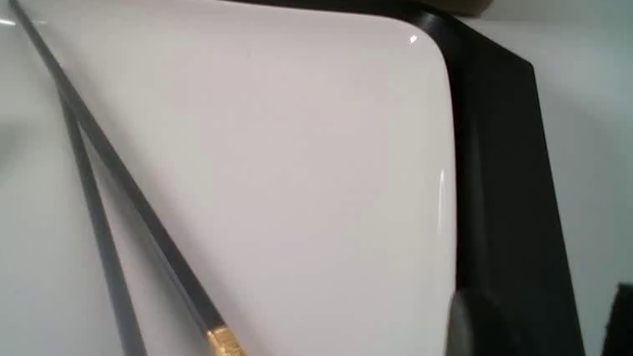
Q1. Give me the depth of the spot at pixel <547, 122>.
A1. About 343 mm.

Q2. What's the range from the camera to the spot at pixel <214, 126>?
A2. About 315 mm.

Q3. Estimate depth: the spot at pixel <371, 89>.
A3. About 322 mm.

